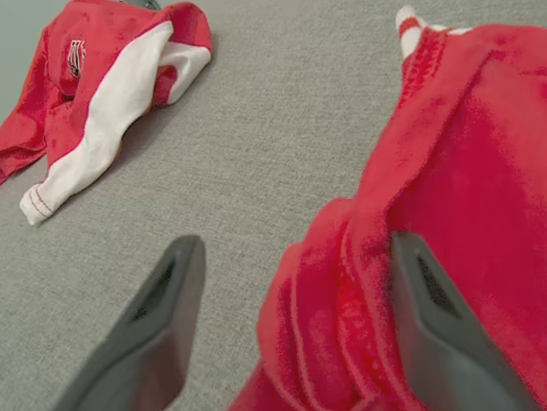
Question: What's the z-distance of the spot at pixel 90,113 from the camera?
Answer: Roughly 327 mm.

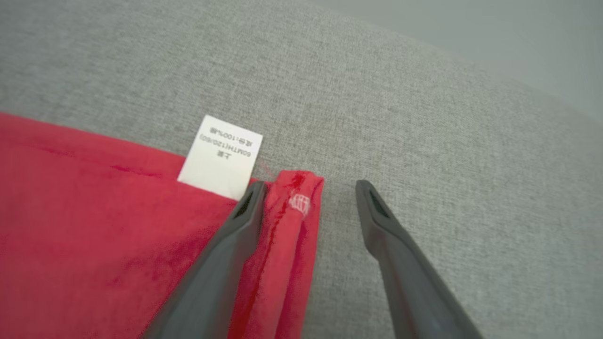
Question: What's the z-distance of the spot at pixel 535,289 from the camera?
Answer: Roughly 113 mm.

